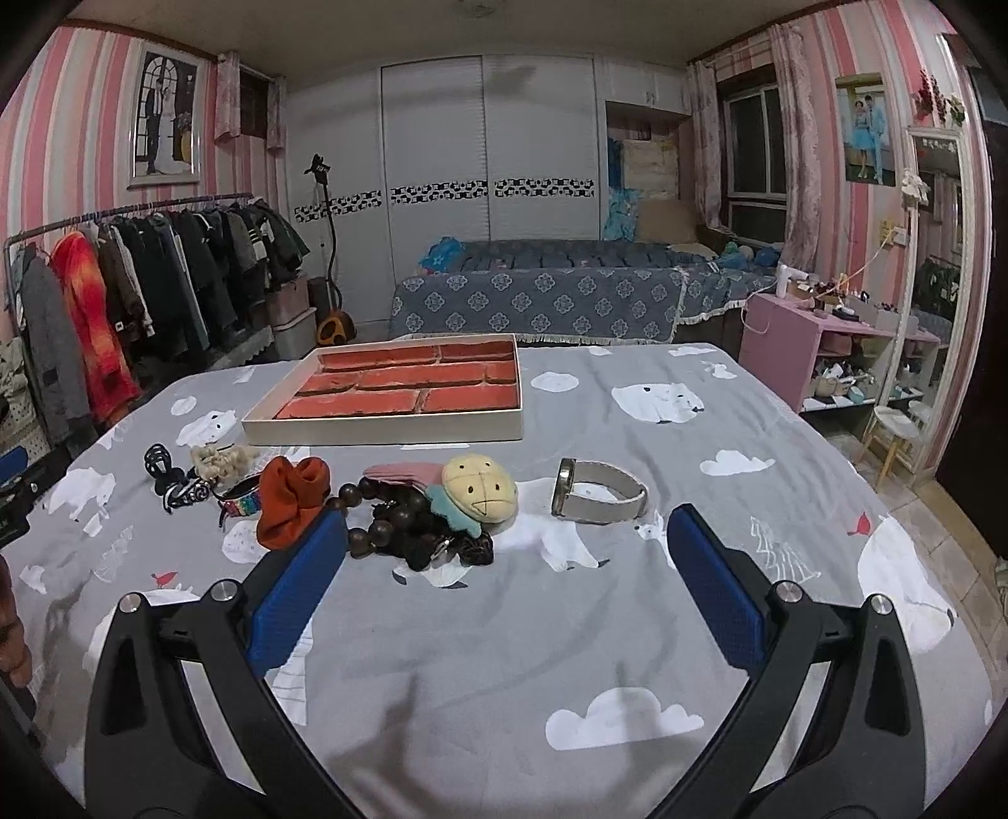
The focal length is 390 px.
If the photo is flipped horizontally, on which side of the plush hair accessory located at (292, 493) would the yellow plush charm appear: right or left?
=> left
Which side of the frame, right or left, would you cut away to lose the plush hair accessory while keeping the watch?
=> left
